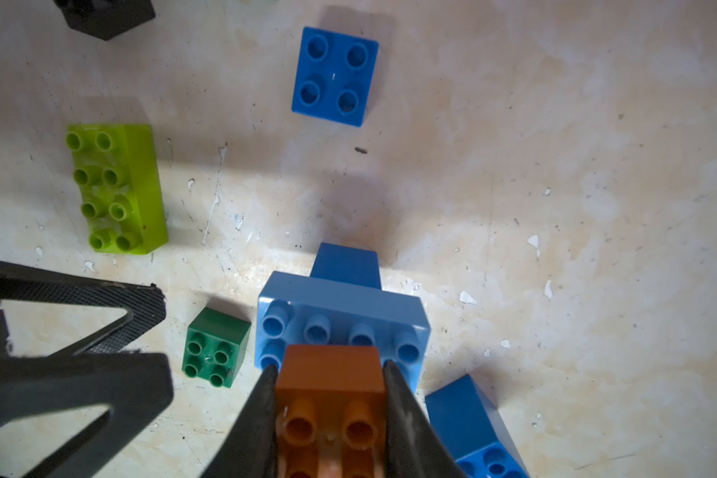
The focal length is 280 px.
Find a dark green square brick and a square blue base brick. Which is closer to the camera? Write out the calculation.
Dark green square brick: at (215, 348), depth ≈ 16.2 cm
Square blue base brick: at (337, 57), depth ≈ 11.6 cm
Comparison: 11.6 < 16.2
Closer to the camera: square blue base brick
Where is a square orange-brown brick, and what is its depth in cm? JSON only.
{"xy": [329, 385], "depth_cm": 7.8}
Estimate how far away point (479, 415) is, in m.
0.147
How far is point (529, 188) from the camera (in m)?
0.138
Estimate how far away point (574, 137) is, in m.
0.130
